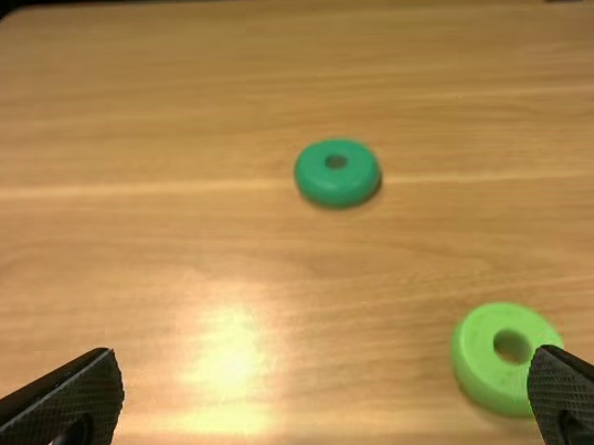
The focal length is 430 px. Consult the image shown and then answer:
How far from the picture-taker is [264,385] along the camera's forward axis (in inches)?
8.23

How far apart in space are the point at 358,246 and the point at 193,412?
0.421 ft

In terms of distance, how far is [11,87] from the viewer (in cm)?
43.3

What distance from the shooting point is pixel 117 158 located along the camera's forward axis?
343 mm

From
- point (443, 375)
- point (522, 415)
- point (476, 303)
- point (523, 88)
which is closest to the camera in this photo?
point (522, 415)

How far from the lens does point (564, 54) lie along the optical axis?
0.405 m

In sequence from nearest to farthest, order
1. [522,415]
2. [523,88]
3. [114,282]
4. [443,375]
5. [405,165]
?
[522,415]
[443,375]
[114,282]
[405,165]
[523,88]

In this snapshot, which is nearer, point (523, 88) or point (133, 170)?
point (133, 170)

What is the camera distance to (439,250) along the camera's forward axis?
10.09 inches

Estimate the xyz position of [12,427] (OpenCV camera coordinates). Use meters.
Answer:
(-0.040, 0.029, 0.062)

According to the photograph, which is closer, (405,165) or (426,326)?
(426,326)

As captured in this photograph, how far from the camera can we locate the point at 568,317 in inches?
8.61

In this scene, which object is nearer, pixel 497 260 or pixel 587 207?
pixel 497 260

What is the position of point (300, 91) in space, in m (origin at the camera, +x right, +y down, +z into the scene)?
(0.004, -0.118, 0.390)

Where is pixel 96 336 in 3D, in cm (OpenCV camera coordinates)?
(-10.7, 6.1, 23.6)

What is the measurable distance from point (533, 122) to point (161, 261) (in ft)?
0.981

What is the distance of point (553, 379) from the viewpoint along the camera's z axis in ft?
0.233

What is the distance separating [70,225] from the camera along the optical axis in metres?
0.296

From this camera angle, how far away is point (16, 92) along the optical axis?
426mm

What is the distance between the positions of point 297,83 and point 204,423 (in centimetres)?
30.1

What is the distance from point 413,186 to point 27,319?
0.249 metres

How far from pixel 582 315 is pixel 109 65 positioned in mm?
463

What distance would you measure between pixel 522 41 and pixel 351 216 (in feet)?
1.000
